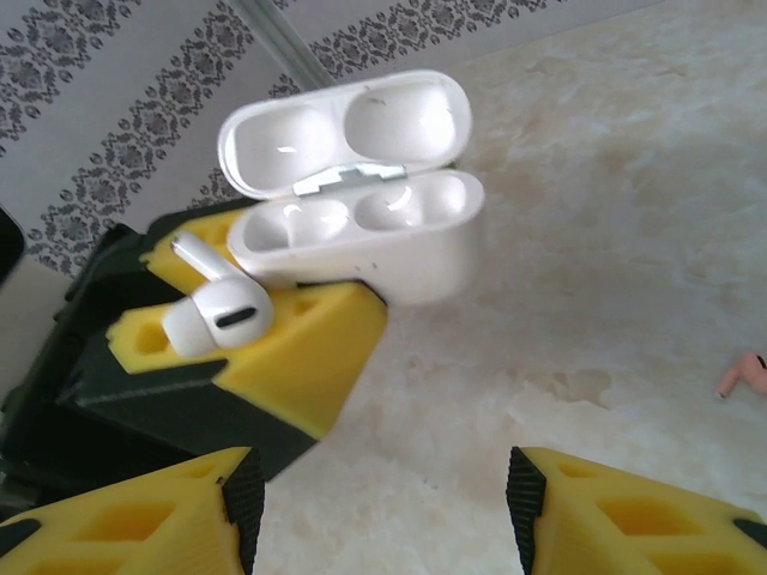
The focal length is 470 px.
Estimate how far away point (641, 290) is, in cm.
33.4
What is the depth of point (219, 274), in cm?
10.3
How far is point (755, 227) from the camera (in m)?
0.31
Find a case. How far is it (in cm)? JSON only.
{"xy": [361, 240], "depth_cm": 10.2}
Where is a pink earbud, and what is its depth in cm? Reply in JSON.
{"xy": [746, 375], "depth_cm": 26.3}
